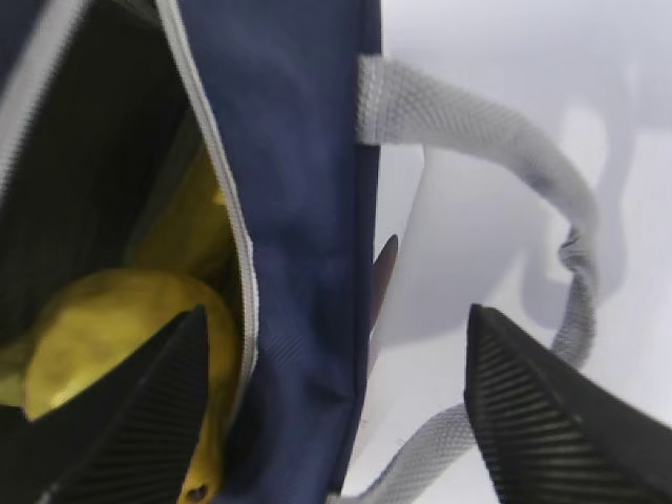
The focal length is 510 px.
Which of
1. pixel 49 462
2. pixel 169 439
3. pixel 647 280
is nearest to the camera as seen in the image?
pixel 49 462

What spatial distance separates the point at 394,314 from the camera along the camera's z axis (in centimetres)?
28.8

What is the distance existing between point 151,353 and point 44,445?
2.8cm

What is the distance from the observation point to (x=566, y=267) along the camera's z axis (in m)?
0.257

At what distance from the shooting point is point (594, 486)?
0.215 feet

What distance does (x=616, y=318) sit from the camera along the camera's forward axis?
0.804 feet

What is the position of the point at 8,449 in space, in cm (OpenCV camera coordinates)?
(-4.3, 2.8, 6.7)

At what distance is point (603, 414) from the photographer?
0.076 m

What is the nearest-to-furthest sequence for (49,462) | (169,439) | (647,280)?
(49,462), (169,439), (647,280)

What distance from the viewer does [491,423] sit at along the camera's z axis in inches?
4.07

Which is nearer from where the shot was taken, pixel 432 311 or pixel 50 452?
pixel 50 452

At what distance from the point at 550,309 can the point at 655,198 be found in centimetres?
7.2

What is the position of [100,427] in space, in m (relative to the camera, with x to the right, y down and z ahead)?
(-0.033, 0.027, 0.072)

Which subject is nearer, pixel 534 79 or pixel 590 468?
pixel 590 468

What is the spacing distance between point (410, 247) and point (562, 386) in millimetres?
209

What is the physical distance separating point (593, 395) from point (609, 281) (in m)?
0.190

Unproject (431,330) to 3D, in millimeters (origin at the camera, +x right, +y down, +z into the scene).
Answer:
(50, 53, 279)

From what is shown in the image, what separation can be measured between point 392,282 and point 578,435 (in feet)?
0.726

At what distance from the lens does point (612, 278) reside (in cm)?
24.9

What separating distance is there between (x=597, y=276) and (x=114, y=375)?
23.1 centimetres

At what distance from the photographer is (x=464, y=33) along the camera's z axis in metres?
0.306

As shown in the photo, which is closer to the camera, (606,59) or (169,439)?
(169,439)

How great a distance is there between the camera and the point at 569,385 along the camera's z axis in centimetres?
8.4
